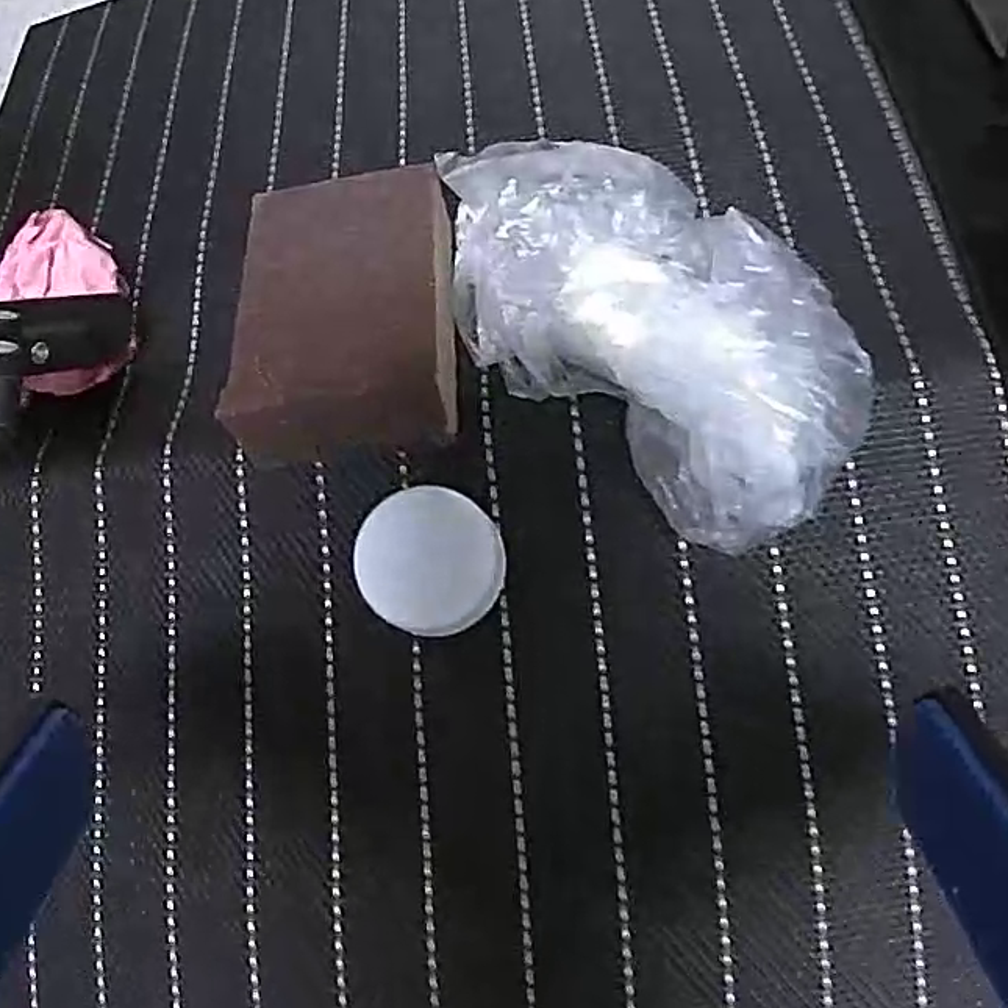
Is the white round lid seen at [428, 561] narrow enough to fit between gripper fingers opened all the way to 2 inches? Yep.
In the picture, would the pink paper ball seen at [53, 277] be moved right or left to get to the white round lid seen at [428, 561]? Right.
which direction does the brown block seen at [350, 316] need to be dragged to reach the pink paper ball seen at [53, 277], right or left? Left.
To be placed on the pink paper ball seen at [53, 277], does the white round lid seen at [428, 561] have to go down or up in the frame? Up.
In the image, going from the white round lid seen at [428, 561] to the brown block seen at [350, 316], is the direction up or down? Up.
